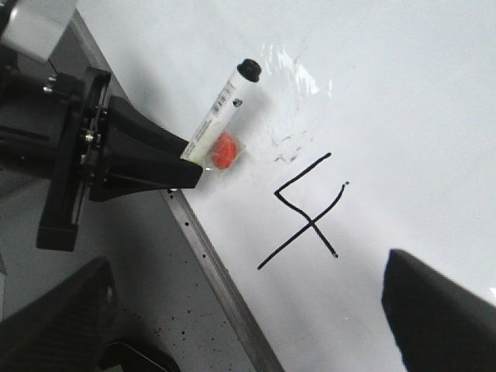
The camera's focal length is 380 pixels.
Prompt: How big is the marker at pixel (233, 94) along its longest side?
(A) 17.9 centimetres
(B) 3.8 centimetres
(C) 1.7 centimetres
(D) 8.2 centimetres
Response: (D) 8.2 centimetres

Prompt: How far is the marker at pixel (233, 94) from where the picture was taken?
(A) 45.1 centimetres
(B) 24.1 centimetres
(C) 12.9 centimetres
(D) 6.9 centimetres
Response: (B) 24.1 centimetres

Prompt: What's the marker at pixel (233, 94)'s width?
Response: 1.5 centimetres.

